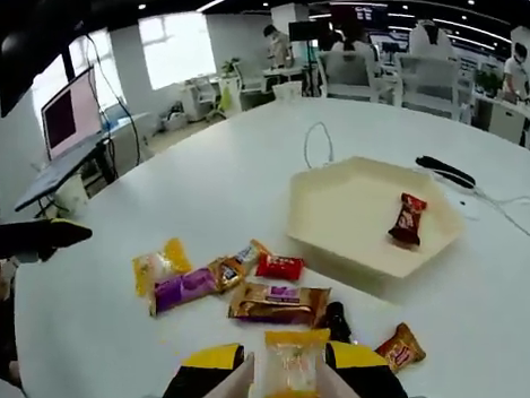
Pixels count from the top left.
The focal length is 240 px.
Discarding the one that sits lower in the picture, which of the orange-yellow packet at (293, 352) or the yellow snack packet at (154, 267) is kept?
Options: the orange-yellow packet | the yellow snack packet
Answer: the yellow snack packet
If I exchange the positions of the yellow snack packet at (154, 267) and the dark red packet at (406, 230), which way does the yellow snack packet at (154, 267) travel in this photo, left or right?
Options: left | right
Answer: right
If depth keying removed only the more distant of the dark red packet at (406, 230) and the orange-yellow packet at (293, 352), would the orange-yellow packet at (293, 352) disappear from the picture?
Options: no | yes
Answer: no
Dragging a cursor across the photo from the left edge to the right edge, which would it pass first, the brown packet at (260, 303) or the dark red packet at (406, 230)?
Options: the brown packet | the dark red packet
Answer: the brown packet
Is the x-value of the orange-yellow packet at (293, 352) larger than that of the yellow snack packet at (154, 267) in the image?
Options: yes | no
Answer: yes
